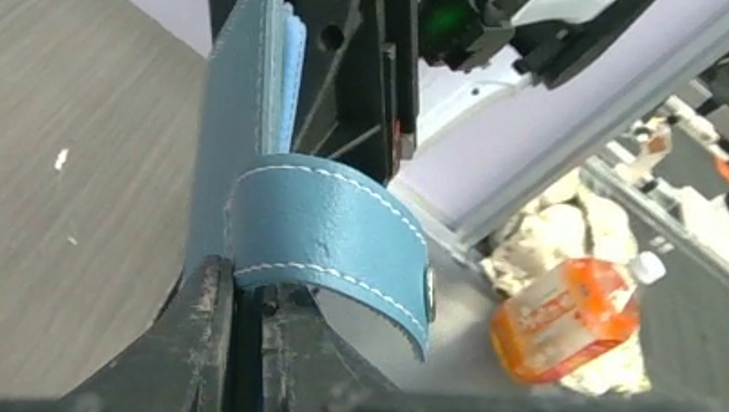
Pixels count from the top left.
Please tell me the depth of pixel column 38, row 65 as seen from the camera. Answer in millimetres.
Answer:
747 mm
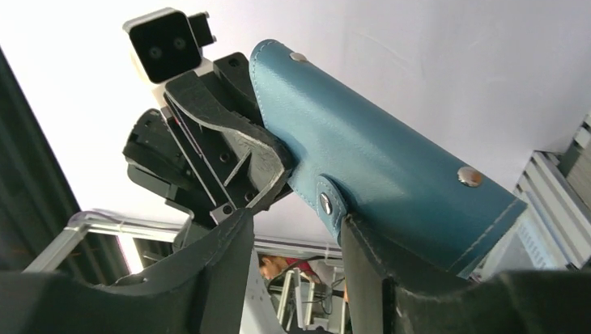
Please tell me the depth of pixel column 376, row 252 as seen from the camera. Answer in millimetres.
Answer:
93 mm
